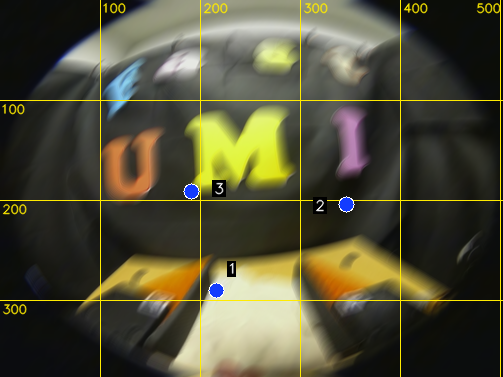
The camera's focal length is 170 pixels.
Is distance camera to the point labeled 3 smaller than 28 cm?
no

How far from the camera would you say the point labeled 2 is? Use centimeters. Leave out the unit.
63.4

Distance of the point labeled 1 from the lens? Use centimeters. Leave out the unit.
40.0

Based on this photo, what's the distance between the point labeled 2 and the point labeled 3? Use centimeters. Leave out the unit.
63.0

